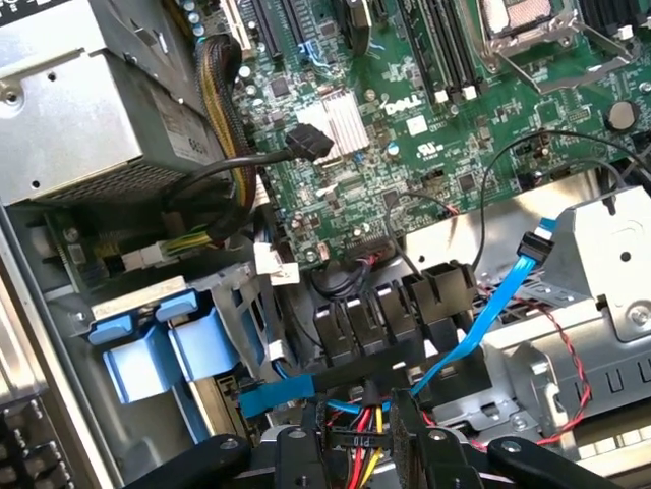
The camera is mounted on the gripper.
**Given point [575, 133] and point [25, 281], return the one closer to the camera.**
point [25, 281]

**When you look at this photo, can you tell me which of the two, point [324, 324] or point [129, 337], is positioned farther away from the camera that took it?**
point [324, 324]

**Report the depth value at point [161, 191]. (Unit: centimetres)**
around 24.0 centimeters

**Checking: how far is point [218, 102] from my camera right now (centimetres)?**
around 22.0 centimeters

